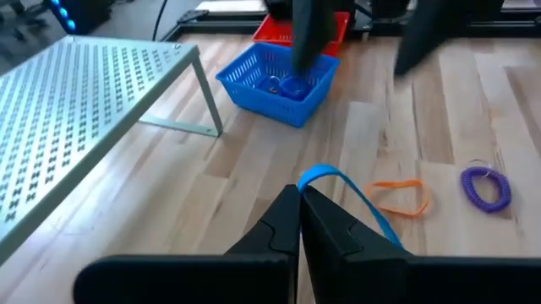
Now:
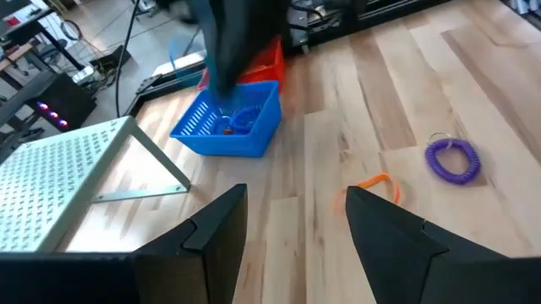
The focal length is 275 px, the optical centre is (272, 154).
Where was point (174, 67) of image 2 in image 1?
[224, 9]
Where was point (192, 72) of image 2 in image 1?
[244, 19]
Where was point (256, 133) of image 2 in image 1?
[304, 104]
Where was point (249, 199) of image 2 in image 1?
[280, 163]
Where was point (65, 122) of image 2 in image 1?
[73, 25]
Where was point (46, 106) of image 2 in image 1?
[57, 1]
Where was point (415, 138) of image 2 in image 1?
[454, 158]
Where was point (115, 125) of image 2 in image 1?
[179, 49]
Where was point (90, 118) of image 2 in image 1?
[101, 29]
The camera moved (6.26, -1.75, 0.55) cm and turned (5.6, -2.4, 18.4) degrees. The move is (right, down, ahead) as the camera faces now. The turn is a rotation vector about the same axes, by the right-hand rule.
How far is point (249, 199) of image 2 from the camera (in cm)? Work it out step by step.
In image 1: (280, 163)
Lens distortion: small
With the camera's turn undone = (280, 163) rotated by (-5.6, 2.4, -18.4) degrees = (298, 185)
Parallax in x = 298 - 249 = 49 px
Pixels from centre = 298 - 272 = 26 px
Depth = (focal length · move right - pixels from centre · move ahead) / parallax = (275 · 6.26 - 26 · 0.55) / 49 = (1721.5 - 14.3) / 49 = 1707.2 / 49 = 34.8 cm
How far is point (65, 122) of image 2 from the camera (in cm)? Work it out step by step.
In image 1: (73, 25)
Lens distortion: small
With the camera's turn undone = (73, 25) rotated by (-5.6, 2.4, -18.4) degrees = (71, 122)
Parallax in x = 71 - 65 = 6 px, too small to triangulate
Estimated depth ≈ 293.9 cm
